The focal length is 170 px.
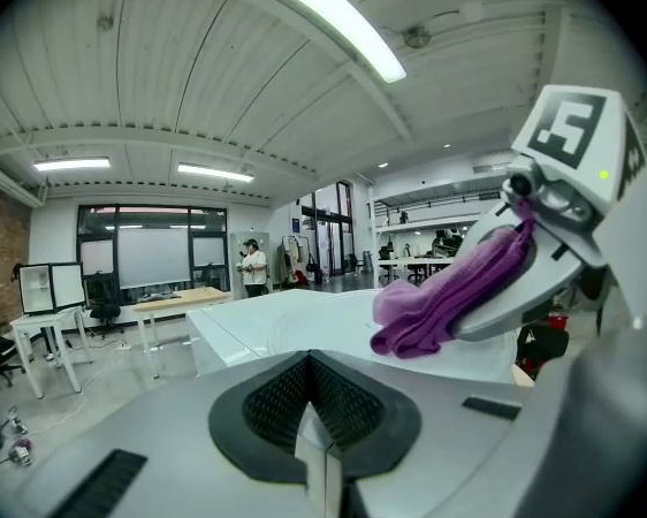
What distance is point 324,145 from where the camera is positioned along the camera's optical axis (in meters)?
2.559

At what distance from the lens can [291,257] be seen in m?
4.940

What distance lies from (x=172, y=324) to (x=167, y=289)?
89.2 centimetres

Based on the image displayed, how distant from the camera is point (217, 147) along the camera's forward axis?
198.5cm

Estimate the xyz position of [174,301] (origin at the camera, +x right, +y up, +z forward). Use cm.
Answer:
(-160.4, -44.4, 145.9)

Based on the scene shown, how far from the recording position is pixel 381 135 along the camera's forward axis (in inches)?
91.27

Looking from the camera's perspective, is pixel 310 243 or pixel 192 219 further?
pixel 310 243

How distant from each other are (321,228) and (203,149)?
4.182m

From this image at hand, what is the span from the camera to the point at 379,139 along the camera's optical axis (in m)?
2.436

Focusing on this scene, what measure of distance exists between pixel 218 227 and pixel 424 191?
442.4cm

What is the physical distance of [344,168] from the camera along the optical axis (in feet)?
10.175

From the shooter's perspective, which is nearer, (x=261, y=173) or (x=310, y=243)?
(x=261, y=173)

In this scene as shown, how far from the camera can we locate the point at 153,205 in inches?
109.36

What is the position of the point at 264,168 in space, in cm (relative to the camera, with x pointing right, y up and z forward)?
(-112.5, 178.3, 307.5)

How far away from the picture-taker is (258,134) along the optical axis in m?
2.070

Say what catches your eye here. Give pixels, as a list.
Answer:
- plate (329, 318)

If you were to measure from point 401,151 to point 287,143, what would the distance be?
69.41 inches

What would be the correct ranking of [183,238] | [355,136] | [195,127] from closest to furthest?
1. [195,127]
2. [355,136]
3. [183,238]
